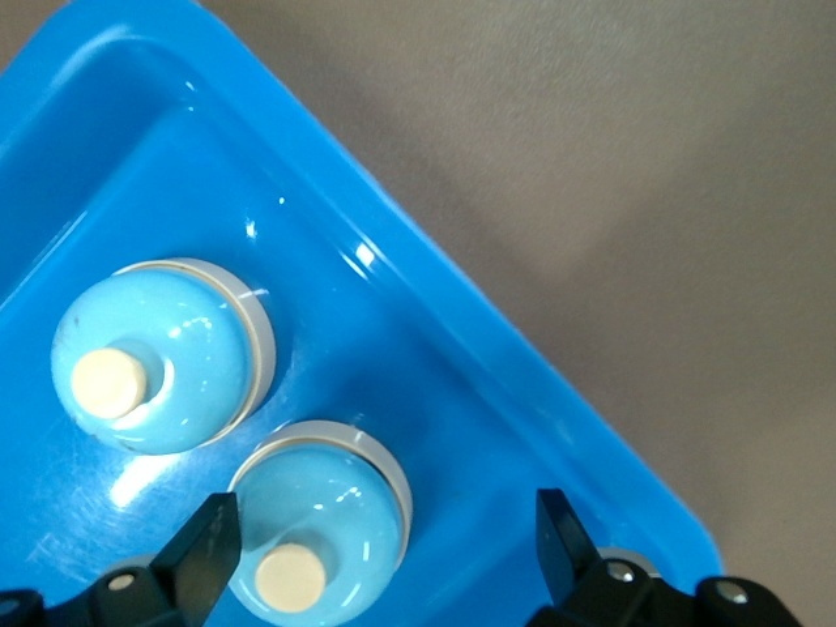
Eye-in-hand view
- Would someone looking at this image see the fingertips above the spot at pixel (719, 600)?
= yes
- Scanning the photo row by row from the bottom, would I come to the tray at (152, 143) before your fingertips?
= no
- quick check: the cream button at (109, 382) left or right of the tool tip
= left
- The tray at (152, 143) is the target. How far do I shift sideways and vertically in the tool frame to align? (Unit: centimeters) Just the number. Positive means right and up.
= -7.8, 11.6
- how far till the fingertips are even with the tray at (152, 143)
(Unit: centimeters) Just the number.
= 1.6
